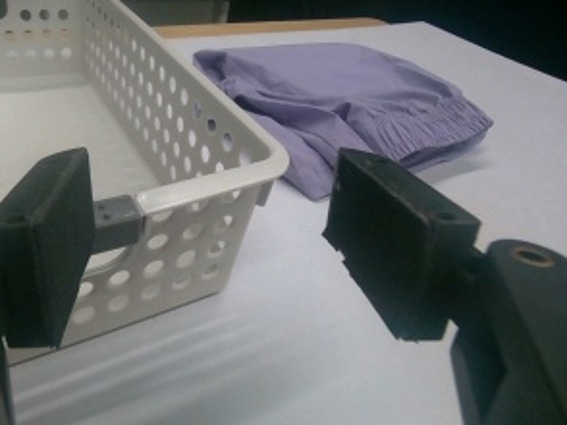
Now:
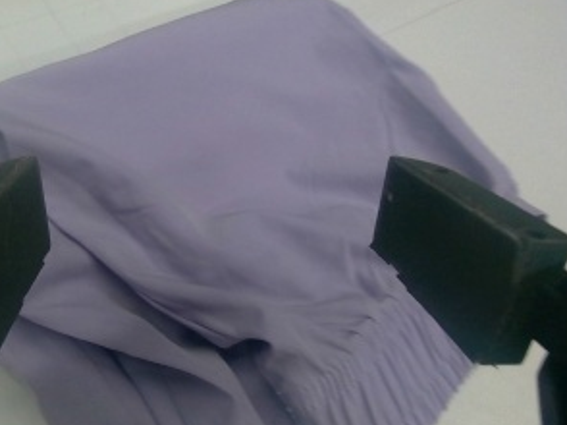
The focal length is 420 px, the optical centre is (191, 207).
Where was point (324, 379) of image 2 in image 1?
[375, 122]
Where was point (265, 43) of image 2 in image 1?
[329, 55]
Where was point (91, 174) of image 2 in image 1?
[259, 75]
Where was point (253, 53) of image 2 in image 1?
[324, 57]
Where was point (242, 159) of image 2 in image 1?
[324, 85]
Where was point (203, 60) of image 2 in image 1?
[301, 56]
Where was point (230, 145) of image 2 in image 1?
[318, 81]
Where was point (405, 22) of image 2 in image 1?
hidden
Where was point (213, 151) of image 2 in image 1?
[310, 80]
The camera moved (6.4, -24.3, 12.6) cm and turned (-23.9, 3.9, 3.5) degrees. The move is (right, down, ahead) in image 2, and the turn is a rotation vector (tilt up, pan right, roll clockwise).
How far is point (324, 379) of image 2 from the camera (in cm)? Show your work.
In image 1: (375, 122)
Lens distortion: small
Without the rotation = (375, 122) rotated by (23.9, -3.9, -3.5) degrees = (363, -98)
Parallax in y = -98 − 379 = -477 px
Pixels from centre = -98 − 207 = -305 px
Depth = (focal length × move down − pixels from centre × move ahead) / parallax = (420 × (-24.3) − (-305) × 12.6) / (-477) = (-10206 − (-3843)) / (-477) = -6363 / (-477) = 13.3 cm
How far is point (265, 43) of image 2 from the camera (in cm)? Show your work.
In image 1: (329, 55)
Lens distortion: small
Without the rotation = (329, 55) rotated by (23.9, -3.9, -3.5) degrees = (316, -199)
Parallax in y = -199 − 43 = -242 px
Pixels from centre = -199 − 207 = -406 px
Depth = (focal length × move down − pixels from centre × move ahead) / parallax = (420 × (-24.3) − (-406) × 12.6) / (-242) = (-10206 − (-5115.6)) / (-242) = -5090.4 / (-242) = 21.0 cm
